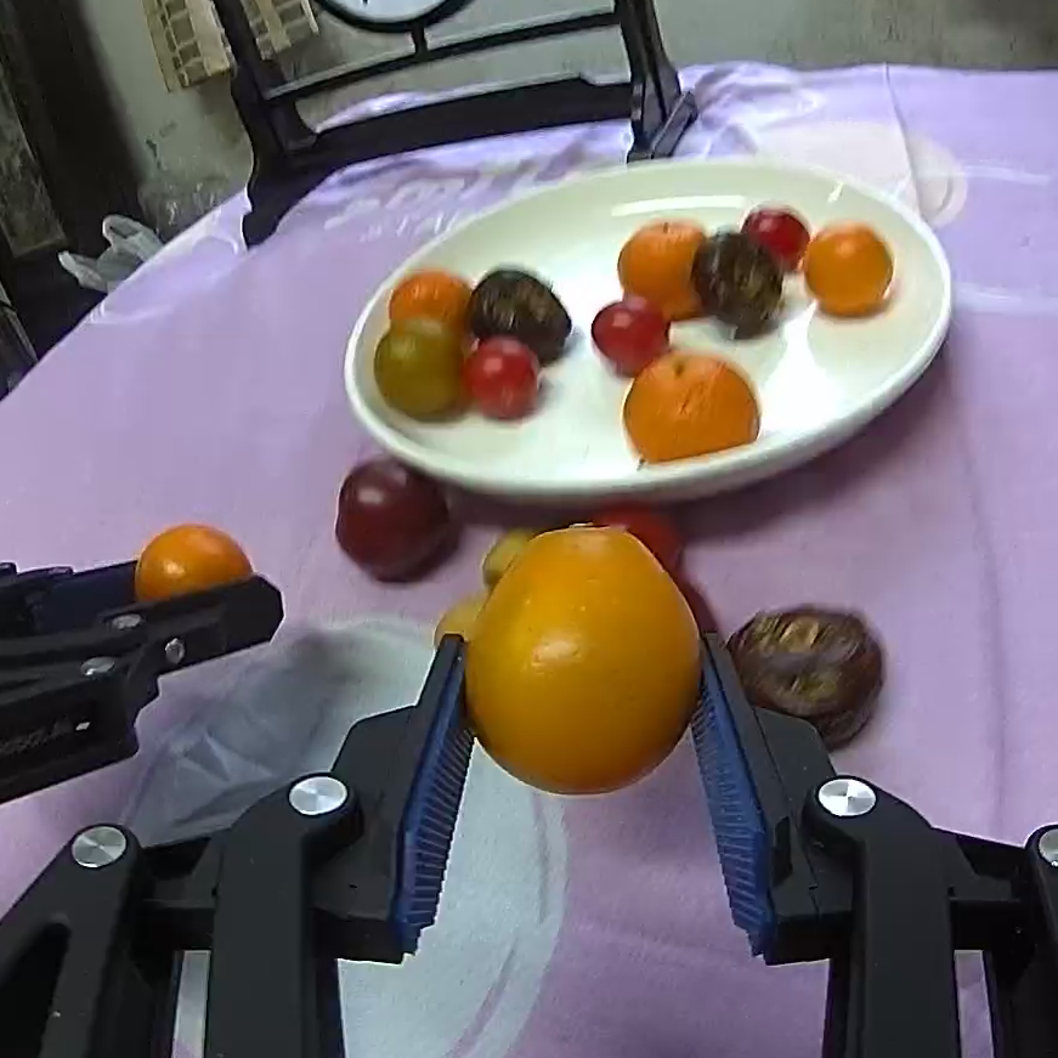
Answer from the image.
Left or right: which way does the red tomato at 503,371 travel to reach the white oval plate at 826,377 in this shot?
Right
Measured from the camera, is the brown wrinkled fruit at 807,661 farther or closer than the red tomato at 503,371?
Closer
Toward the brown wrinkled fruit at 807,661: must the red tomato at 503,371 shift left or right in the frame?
Right
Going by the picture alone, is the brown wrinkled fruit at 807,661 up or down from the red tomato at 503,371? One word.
Down
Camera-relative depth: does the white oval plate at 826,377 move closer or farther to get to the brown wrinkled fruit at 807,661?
Closer
